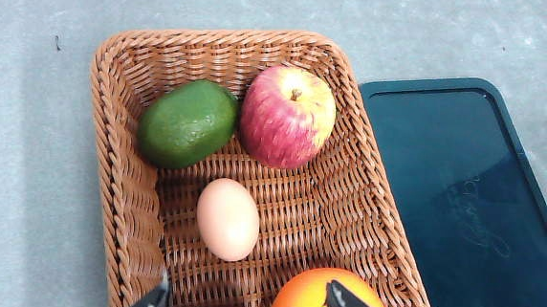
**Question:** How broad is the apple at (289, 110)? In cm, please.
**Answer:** 6.6

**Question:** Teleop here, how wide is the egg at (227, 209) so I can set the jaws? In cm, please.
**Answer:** 4.3

